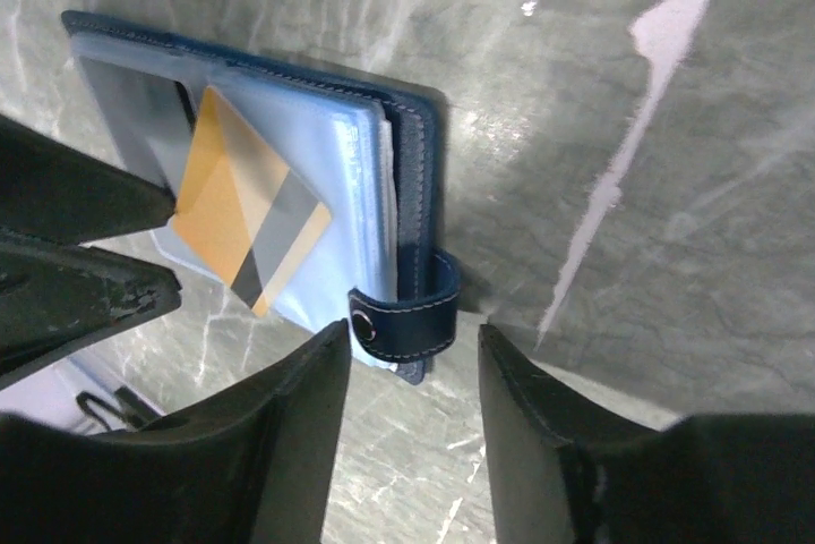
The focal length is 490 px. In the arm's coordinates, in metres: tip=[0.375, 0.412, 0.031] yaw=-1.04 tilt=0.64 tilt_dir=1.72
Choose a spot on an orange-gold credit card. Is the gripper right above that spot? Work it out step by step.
Orange-gold credit card: at (250, 221)
Where the gripper would land: (412, 331)
Error right in the image ≈ -0.069 m
Error up in the image ≈ 0.016 m
Image right, in the arm's axes = (cos(yaw), sin(yaw)) = (cos(-1.04), sin(-1.04)) = (0.506, -0.862)
Image up, in the arm's axes = (-sin(yaw), cos(yaw)) = (0.862, 0.506)
Move = error right × image right + error up × image up = -0.069 × (0.506, -0.862) + 0.016 × (0.862, 0.506) = (-0.021, 0.068) m
Target = tip + move = (0.375, 0.412) + (-0.021, 0.068) = (0.354, 0.480) m
Length of the move = √((-0.021)² + 0.068²) = 0.071 m
Lined up (within 0.02 m)? 0.071 ≥ 0.02, so no
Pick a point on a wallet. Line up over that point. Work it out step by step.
Wallet: at (350, 129)
Where the gripper would land: (412, 331)
Error right in the image ≈ -0.018 m
Error up in the image ≈ 0.060 m
Image right, in the arm's axes = (cos(yaw), sin(yaw)) = (cos(-1.04), sin(-1.04)) = (0.506, -0.862)
Image up, in the arm's axes = (-sin(yaw), cos(yaw)) = (0.862, 0.506)
Move = error right × image right + error up × image up = -0.018 × (0.506, -0.862) + 0.060 × (0.862, 0.506) = (0.043, 0.046) m
Target = tip + move = (0.375, 0.412) + (0.043, 0.046) = (0.418, 0.458) m
Length of the move = √(0.043² + 0.046²) = 0.063 m
Lined up before moving (within 0.02 m)? 0.063 ≥ 0.02, so no
